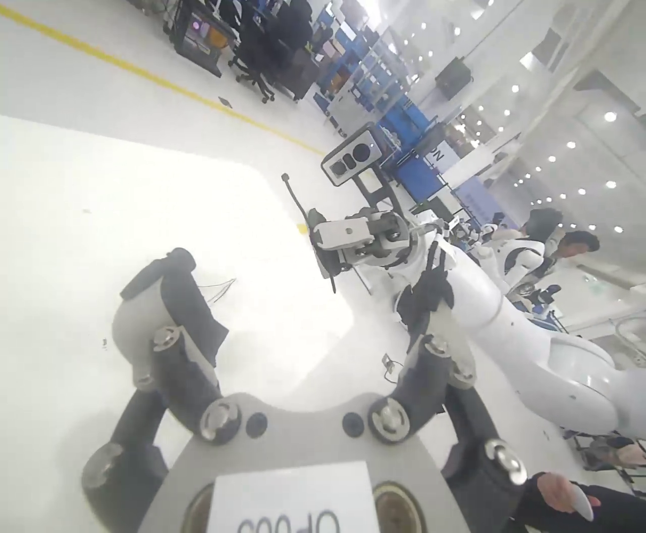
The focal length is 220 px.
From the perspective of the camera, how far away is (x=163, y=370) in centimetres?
6.7

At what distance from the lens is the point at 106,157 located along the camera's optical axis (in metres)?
0.404

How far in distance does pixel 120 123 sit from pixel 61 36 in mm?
650

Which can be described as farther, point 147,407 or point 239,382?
point 239,382

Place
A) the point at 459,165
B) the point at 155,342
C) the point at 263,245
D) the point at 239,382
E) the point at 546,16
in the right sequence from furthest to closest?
the point at 459,165
the point at 546,16
the point at 263,245
the point at 239,382
the point at 155,342

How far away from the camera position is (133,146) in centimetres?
45.3

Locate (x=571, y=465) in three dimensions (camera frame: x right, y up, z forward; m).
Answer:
(3.594, -2.765, 3.091)

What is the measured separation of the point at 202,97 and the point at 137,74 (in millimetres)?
514

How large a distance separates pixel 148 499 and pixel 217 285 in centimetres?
38.5

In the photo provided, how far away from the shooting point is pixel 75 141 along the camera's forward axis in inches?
15.04

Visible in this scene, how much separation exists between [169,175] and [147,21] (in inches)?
110.86

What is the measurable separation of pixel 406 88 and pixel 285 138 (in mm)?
3586

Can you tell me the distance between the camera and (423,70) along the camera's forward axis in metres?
4.827

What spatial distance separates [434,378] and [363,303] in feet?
6.676

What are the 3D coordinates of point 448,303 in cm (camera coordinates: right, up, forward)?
(6.1, -1.7, 9.9)

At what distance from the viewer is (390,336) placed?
2057 millimetres

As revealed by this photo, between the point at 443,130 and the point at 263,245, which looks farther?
the point at 443,130

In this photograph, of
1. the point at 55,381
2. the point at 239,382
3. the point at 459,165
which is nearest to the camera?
the point at 55,381

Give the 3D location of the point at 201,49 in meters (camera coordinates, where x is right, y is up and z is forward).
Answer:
(-1.091, 2.147, 2.241)

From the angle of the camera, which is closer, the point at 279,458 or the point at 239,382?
the point at 279,458

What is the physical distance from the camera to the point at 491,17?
4130 millimetres

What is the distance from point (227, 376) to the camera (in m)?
0.350

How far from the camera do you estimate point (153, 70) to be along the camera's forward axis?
5.762ft
